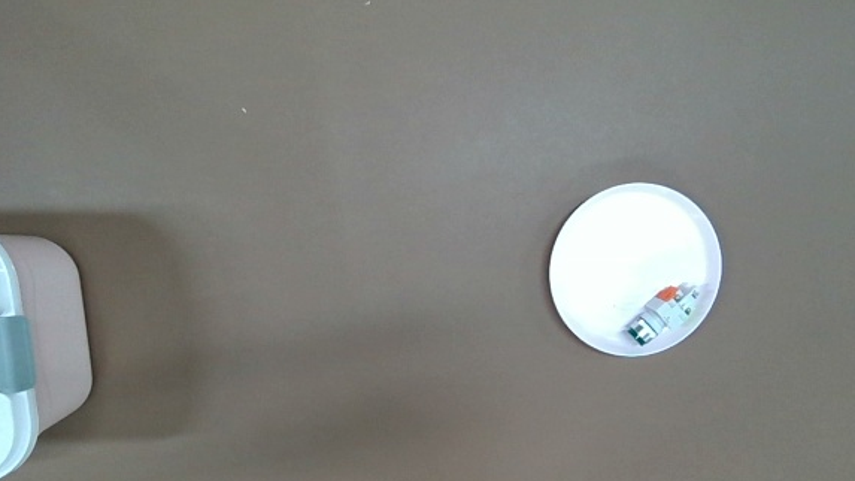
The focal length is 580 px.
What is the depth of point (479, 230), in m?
0.622
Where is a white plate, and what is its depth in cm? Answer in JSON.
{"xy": [614, 250], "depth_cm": 62.2}
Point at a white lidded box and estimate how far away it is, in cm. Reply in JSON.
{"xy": [2, 413], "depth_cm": 49.4}
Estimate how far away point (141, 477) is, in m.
0.666
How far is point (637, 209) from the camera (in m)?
0.614
